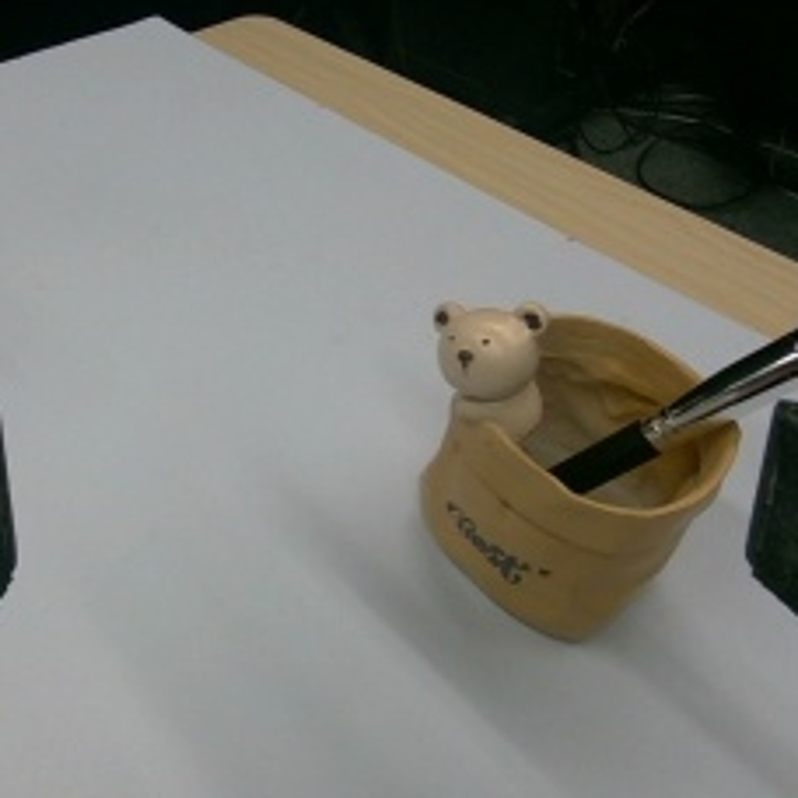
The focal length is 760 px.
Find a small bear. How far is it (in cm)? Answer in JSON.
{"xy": [488, 334], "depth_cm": 20.1}
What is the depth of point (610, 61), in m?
1.730
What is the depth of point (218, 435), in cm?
30.9
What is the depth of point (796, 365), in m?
0.193
